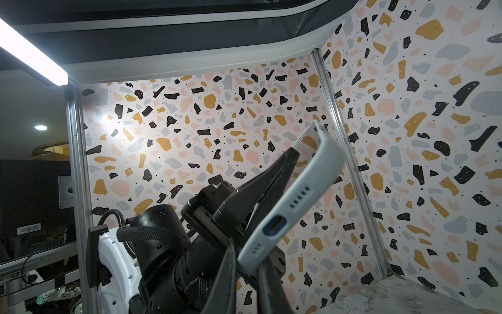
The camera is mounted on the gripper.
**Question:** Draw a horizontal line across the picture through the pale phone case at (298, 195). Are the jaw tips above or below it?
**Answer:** Below.

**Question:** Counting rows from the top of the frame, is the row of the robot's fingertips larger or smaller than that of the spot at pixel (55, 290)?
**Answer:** Smaller.

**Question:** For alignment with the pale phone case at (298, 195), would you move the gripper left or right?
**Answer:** Right.

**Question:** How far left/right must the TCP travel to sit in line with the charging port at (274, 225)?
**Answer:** 1.1 cm to the right.

